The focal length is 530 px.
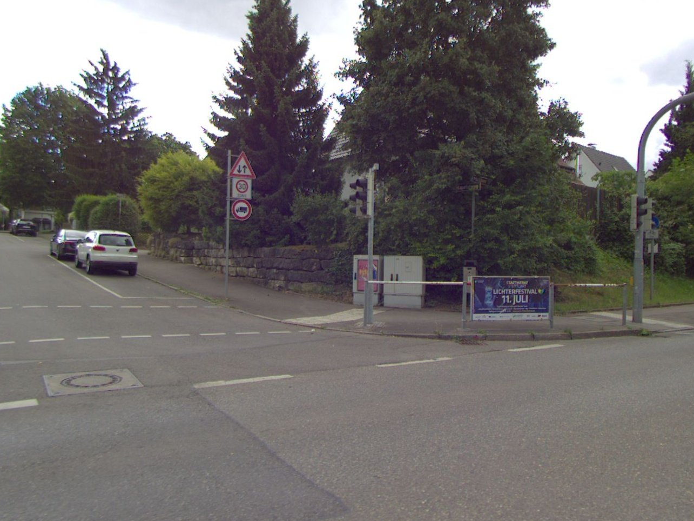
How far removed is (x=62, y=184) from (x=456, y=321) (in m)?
65.2

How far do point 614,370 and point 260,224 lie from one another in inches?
570

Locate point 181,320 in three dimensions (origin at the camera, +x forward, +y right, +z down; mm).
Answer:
(10673, -3386, 1175)

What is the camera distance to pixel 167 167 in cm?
2818

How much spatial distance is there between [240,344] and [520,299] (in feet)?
20.9

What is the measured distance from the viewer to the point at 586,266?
1977 cm

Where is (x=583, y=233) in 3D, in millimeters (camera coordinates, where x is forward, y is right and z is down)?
(20365, 8767, -956)

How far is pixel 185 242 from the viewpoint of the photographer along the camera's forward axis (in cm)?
2551

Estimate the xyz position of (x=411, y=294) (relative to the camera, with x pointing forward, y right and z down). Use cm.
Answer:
(1516, 180, 91)

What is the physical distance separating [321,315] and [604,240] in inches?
634

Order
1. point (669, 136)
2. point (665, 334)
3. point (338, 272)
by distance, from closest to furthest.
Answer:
point (665, 334) → point (338, 272) → point (669, 136)

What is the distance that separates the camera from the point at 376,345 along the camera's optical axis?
30.2 ft

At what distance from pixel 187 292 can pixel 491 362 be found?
10362 mm

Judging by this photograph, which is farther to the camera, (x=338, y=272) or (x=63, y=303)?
(x=338, y=272)

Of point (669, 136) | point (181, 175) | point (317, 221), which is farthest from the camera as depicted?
point (669, 136)

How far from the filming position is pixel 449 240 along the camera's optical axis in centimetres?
1507

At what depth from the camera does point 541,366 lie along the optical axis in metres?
7.79

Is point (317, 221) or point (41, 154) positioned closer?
point (317, 221)

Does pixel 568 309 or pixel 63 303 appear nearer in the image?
pixel 63 303

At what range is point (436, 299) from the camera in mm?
15279

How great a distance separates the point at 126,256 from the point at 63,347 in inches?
520

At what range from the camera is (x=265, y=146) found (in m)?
20.7

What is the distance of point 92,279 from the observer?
1705cm
